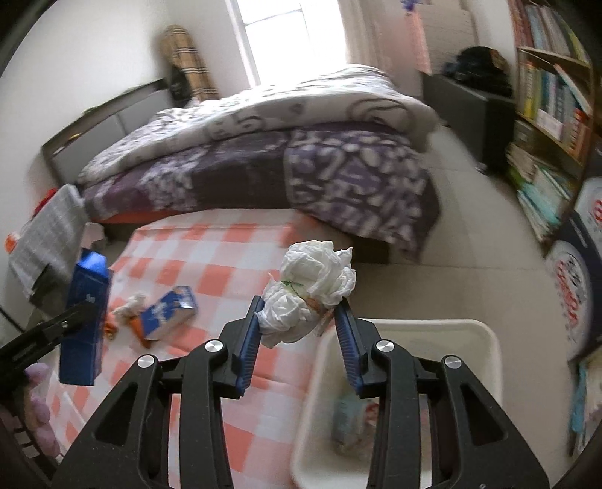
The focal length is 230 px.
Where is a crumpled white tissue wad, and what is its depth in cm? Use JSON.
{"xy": [312, 290], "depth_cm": 11.5}
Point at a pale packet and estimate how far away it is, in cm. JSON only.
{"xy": [352, 421], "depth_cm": 30.6}
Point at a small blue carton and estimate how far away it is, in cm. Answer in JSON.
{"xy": [169, 312], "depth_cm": 29.6}
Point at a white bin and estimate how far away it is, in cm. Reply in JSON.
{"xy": [485, 339], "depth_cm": 19.7}
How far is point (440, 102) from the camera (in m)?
1.179
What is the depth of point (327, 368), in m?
0.237
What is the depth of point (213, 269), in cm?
35.9
